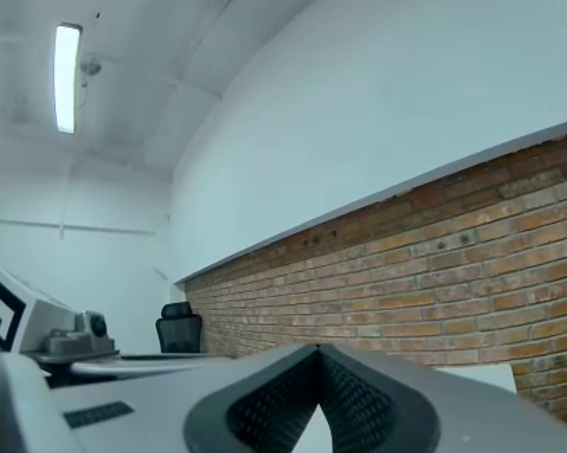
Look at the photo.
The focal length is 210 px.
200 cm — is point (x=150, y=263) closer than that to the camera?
No.

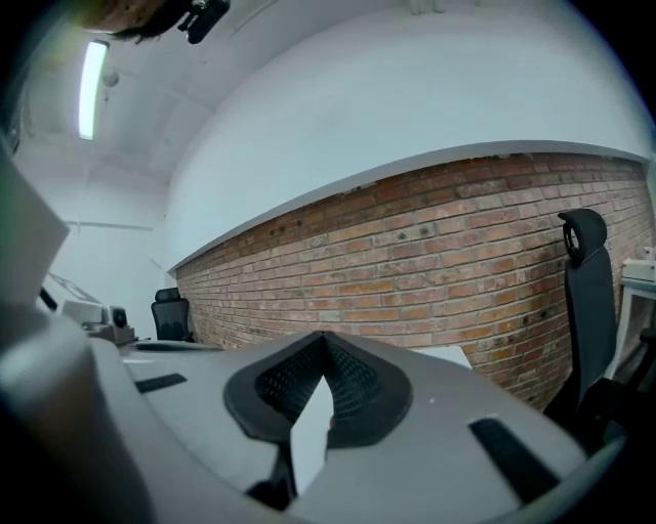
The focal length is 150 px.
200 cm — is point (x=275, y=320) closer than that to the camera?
Yes.

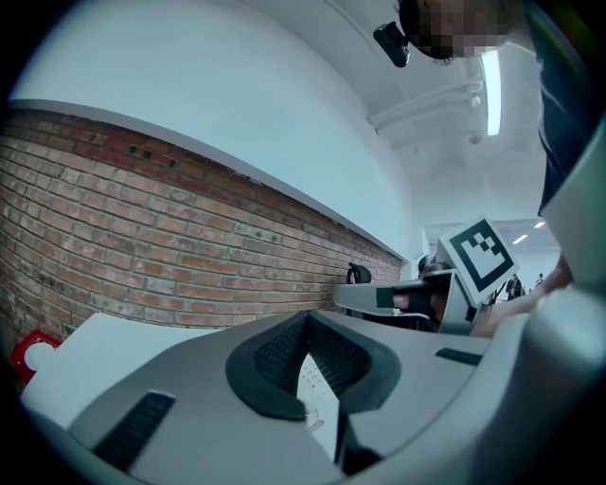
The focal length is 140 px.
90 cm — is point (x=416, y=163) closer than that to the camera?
No.

